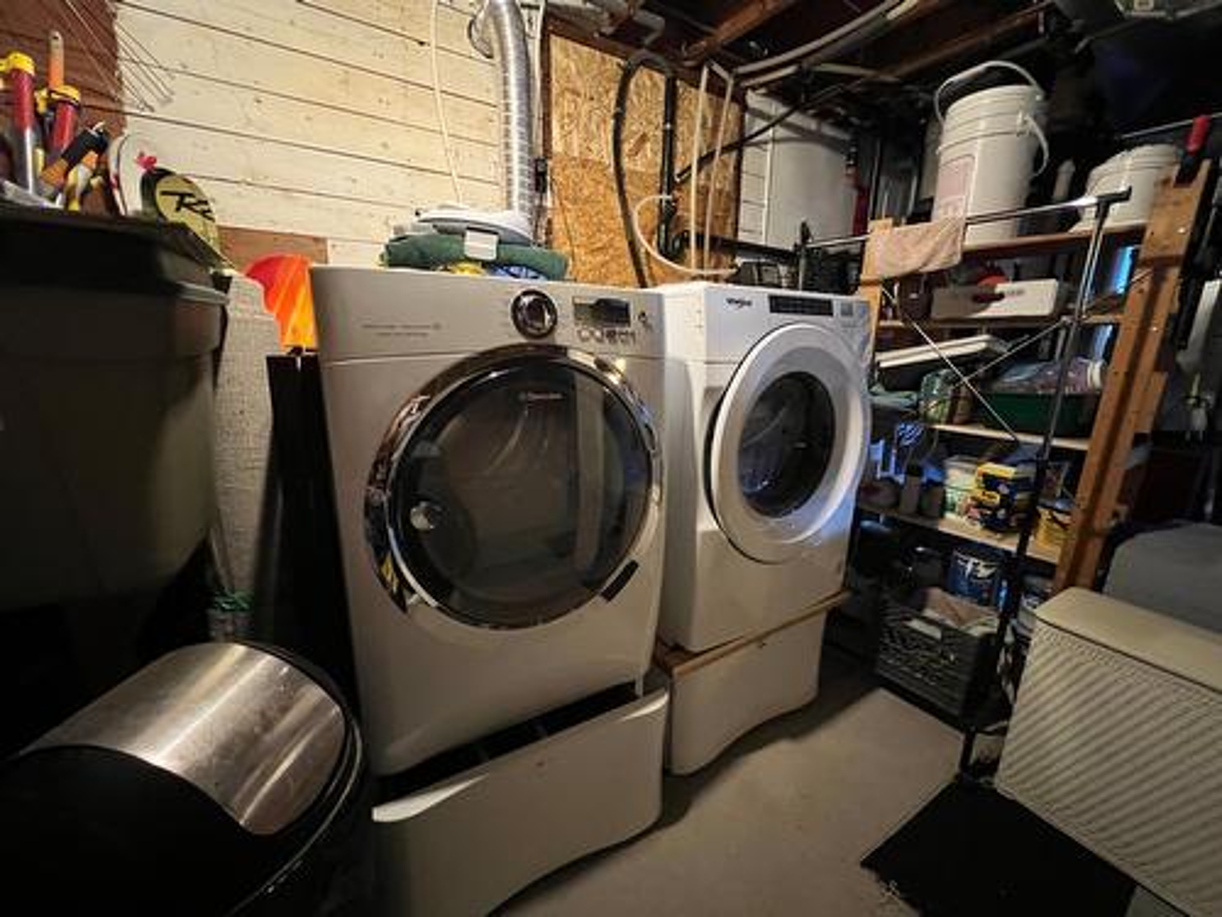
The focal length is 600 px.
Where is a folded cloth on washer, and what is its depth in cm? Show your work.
Position in the image: (455, 253)
Opposite edges: (387, 248), (568, 262)
Apparent size = √((568 - 387)² + (262 - 248)²) = 182 px
Physical size ≈ 38.0 cm
Distance = focal length · physical size / apparent size = 600 · 38.0 / 182 = 125.3 cm
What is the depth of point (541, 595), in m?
1.15
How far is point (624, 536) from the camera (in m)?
1.21
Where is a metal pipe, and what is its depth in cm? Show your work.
Position in the image: (1047, 448)
Opposite edges: (964, 771), (1110, 194)
Apparent size = √((1110 - 964)² + (771 - 194)²) = 595 px
Physical size ≈ 147.3 cm
Distance = focal length · physical size / apparent size = 600 · 147.3 / 595 = 148.5 cm
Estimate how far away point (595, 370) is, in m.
1.10
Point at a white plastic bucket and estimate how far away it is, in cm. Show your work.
Position in the image: (988, 152)
Opposite edges: (971, 240), (1008, 62)
Apparent size = √((1008 - 971)² + (240 - 62)²) = 182 px
Physical size ≈ 51.8 cm
Distance = focal length · physical size / apparent size = 600 · 51.8 / 182 = 170.8 cm
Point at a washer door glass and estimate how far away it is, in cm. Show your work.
Position in the image: (521, 492)
Opposite edges: (433, 600), (609, 387)
Apparent size = √((609 - 433)² + (600 - 387)²) = 276 px
Physical size ≈ 51.6 cm
Distance = focal length · physical size / apparent size = 600 · 51.6 / 276 = 112.2 cm
